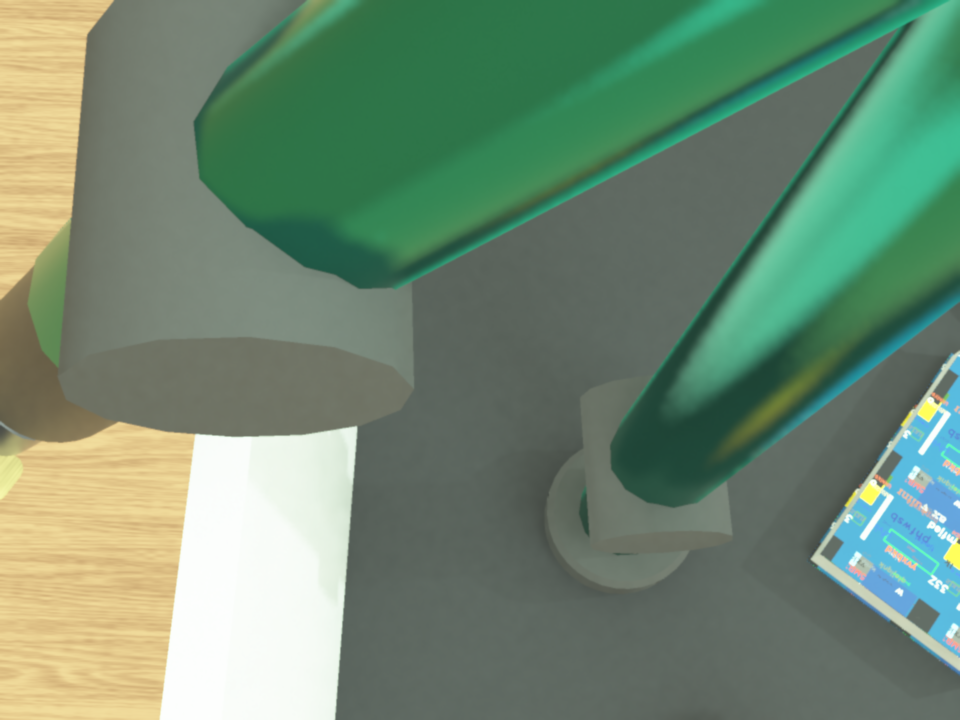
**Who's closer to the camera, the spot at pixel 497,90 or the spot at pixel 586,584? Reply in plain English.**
The spot at pixel 497,90 is closer.

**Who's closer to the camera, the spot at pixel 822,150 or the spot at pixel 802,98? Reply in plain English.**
The spot at pixel 822,150 is closer.

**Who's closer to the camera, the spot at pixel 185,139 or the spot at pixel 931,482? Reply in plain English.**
The spot at pixel 185,139 is closer.

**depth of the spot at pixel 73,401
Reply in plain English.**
Its depth is about 22.6 centimeters.

